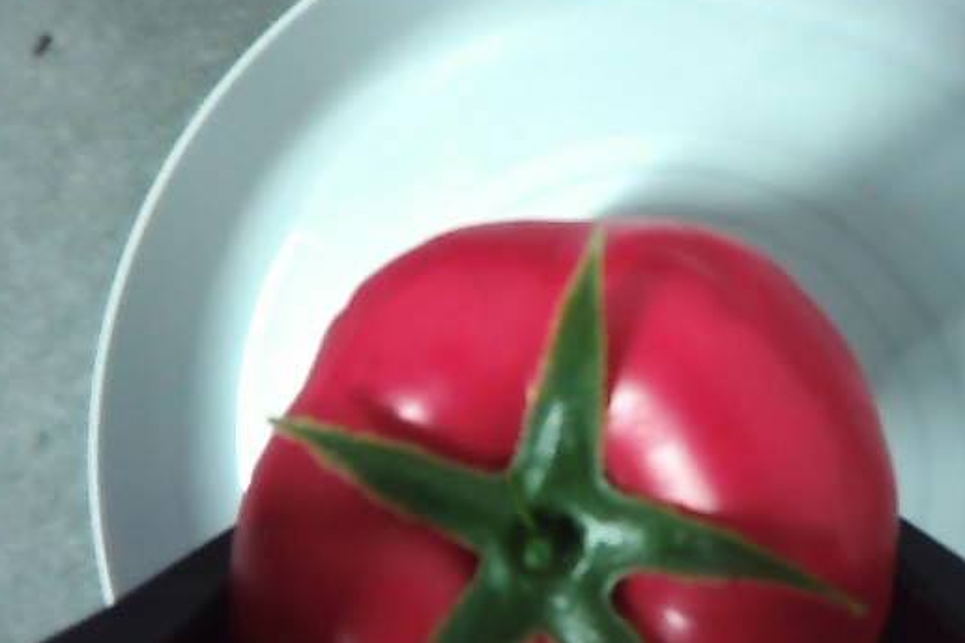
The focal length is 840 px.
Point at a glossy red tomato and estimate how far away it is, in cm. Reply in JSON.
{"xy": [737, 412], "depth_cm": 7.4}
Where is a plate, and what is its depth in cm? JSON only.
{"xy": [795, 60], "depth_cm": 13.3}
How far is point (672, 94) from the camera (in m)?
0.137
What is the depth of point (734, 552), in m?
0.069
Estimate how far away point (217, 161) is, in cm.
14.1
